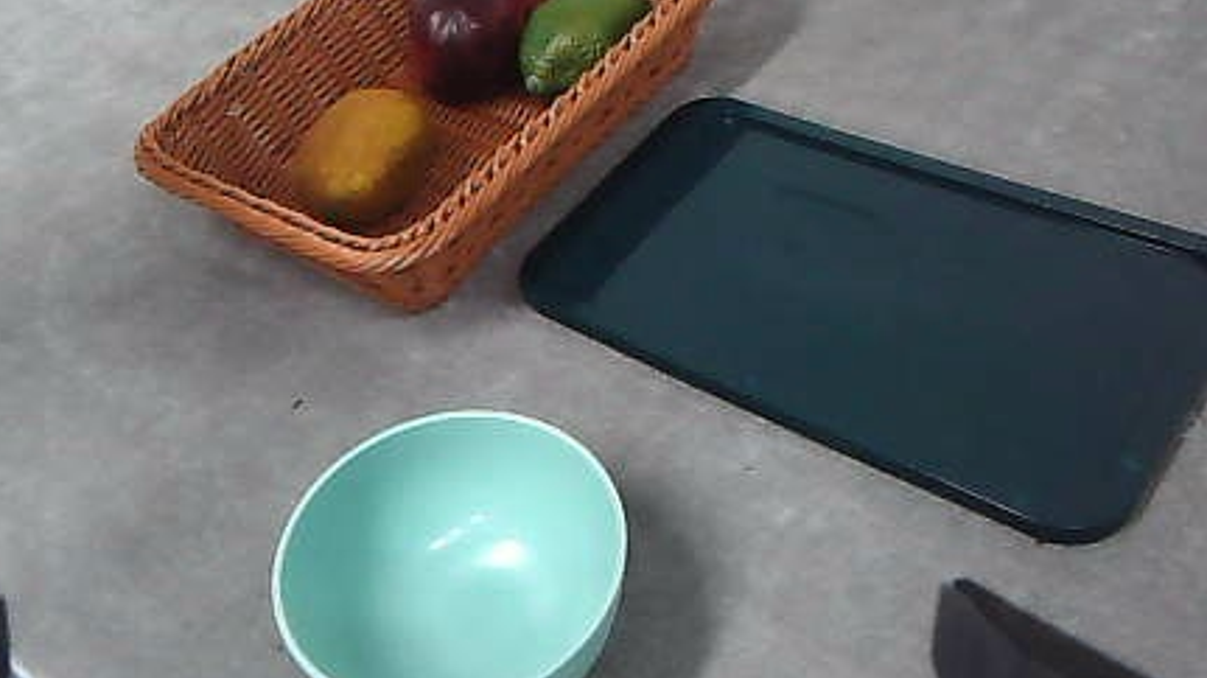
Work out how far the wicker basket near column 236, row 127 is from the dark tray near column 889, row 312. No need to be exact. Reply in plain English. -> The direct distance between the wicker basket near column 236, row 127 and the dark tray near column 889, row 312 works out to 331 mm.
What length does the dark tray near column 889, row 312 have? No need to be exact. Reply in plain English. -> In the real world, the longest dimension of the dark tray near column 889, row 312 is about 271 mm.
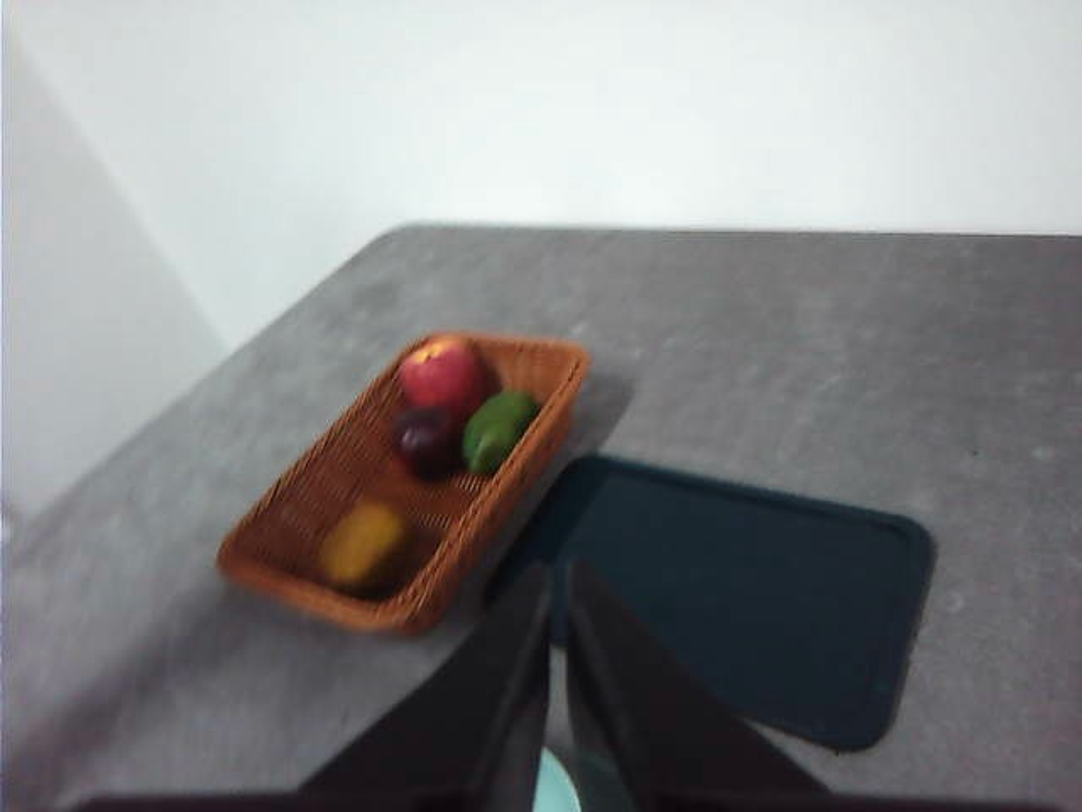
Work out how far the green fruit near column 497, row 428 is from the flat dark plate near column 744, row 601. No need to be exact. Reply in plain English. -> The direct distance between the green fruit near column 497, row 428 and the flat dark plate near column 744, row 601 works out to 221 mm.
